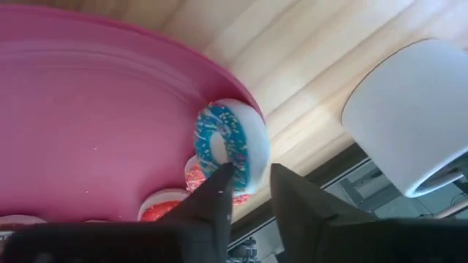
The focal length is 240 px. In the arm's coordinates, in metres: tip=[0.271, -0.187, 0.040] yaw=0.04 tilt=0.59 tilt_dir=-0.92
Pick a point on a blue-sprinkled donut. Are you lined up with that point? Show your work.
Blue-sprinkled donut: pixel (224, 144)
Where the gripper would land: (255, 174)
Error right in the picture ~ -0.010 m
Error up in the picture ~ 0.008 m
Picture right, in the arm's axes = (cos(yaw), sin(yaw)) = (cos(0.04), sin(0.04)) = (0.999, 0.040)
Picture up, in the arm's axes = (-sin(yaw), cos(yaw)) = (-0.040, 0.999)
Move = error right * picture right + error up * picture up = -0.010 * (0.999, 0.040) + 0.008 * (-0.040, 0.999) = (-0.010, 0.008) m
Goal = tip + move = (0.271, -0.187) + (-0.010, 0.008) = (0.261, -0.179) m
Distance to move = sqrt((-0.010)**2 + 0.008**2) = 0.013 m
Lined up (within 0.02 m)? 0.013 < 0.02, so yes
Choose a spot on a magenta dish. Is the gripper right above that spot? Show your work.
Magenta dish: pixel (87, 116)
Where the gripper would land: (255, 174)
Error right in the picture ~ -0.065 m
Error up in the picture ~ 0.019 m
Picture right, in the arm's axes = (cos(yaw), sin(yaw)) = (cos(0.04), sin(0.04)) = (0.999, 0.040)
Picture up, in the arm's axes = (-sin(yaw), cos(yaw)) = (-0.040, 0.999)
Move = error right * picture right + error up * picture up = -0.065 * (0.999, 0.040) + 0.019 * (-0.040, 0.999) = (-0.066, 0.016) m
Goal = tip + move = (0.271, -0.187) + (-0.066, 0.016) = (0.205, -0.171) m
Distance to move = sqrt((-0.066)**2 + 0.016**2) = 0.068 m
Lined up (within 0.02 m)? 0.068 >= 0.02, so no
